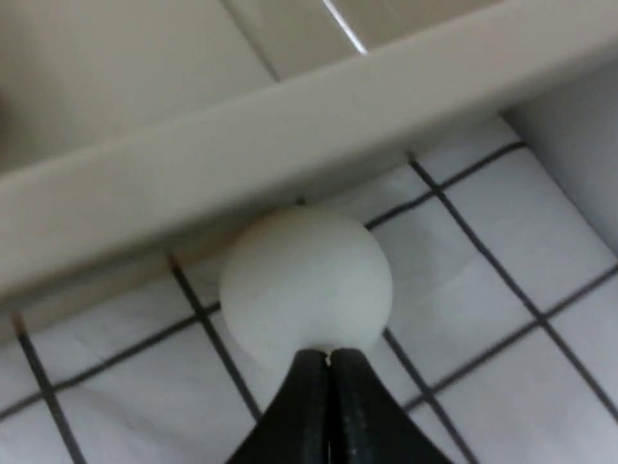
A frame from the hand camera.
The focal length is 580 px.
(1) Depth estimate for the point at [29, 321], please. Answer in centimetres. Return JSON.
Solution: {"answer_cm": 13.8}
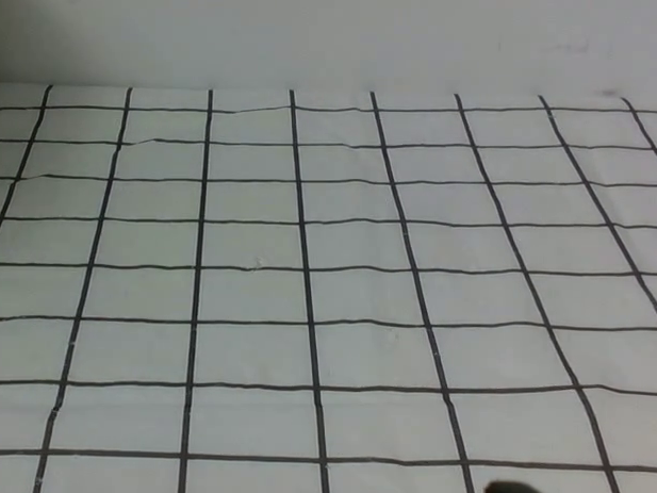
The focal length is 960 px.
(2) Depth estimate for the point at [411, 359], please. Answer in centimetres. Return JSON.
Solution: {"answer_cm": 37.6}
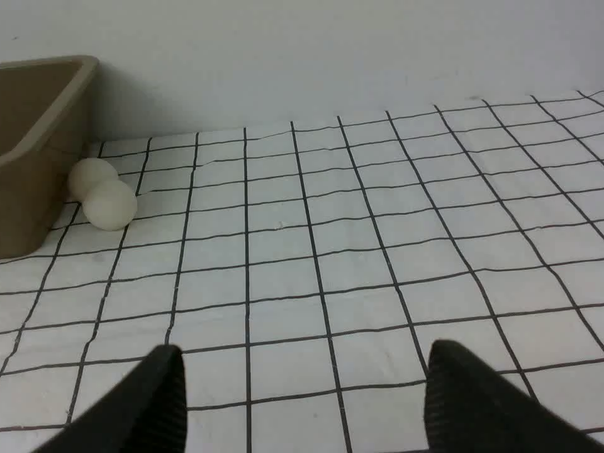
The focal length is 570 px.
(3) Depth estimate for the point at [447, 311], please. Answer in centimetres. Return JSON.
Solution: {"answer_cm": 33.4}
